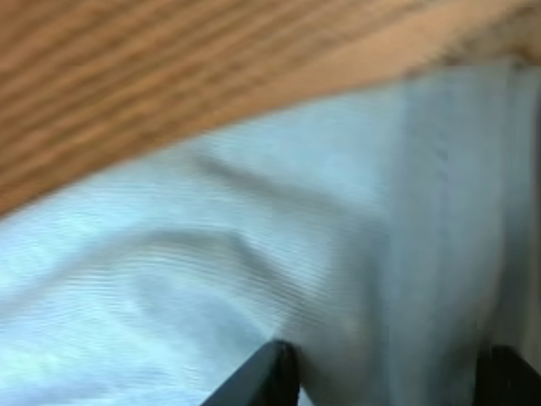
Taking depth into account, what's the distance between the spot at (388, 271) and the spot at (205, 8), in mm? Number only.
57
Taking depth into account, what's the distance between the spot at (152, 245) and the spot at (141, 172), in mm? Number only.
14
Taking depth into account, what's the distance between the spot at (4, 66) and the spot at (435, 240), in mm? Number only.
94
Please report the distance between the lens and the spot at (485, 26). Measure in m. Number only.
0.088
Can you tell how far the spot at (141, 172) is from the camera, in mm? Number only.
120
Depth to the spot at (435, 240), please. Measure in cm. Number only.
9.5
